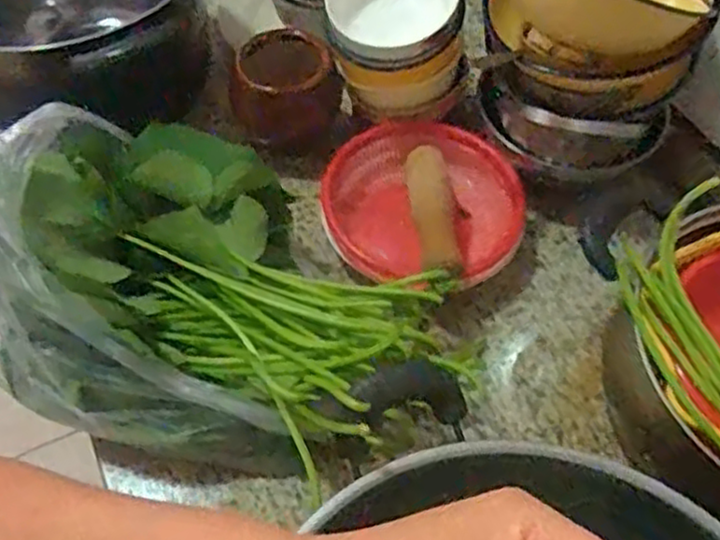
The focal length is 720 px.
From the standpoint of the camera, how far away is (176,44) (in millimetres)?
808

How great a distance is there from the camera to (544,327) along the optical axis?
2.094 feet

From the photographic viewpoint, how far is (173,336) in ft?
1.775

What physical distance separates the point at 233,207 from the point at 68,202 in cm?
12.6

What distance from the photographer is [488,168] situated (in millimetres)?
676

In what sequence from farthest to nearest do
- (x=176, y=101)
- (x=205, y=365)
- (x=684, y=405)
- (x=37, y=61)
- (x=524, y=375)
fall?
(x=176, y=101)
(x=37, y=61)
(x=524, y=375)
(x=205, y=365)
(x=684, y=405)

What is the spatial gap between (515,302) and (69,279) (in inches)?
14.79

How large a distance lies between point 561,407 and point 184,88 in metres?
0.555

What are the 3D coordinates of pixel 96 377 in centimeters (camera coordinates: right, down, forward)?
(-18.5, 7.6, 49.7)

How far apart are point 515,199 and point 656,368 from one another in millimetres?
219

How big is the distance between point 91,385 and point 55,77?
1.484 feet

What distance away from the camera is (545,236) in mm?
687

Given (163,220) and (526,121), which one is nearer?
(163,220)

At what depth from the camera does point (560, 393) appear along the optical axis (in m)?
0.606

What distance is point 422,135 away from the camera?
69.2cm

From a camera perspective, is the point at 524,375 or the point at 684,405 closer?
the point at 684,405

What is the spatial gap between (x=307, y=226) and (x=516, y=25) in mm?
257

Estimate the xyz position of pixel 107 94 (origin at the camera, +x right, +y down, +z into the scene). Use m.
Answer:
(-0.297, -0.206, 0.835)

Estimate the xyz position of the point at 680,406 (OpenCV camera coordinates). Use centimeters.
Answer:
(20.3, 8.7, 47.0)

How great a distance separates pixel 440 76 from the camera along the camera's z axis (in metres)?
0.686

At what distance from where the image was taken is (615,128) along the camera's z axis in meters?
0.621

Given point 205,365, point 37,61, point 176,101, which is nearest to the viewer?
point 205,365
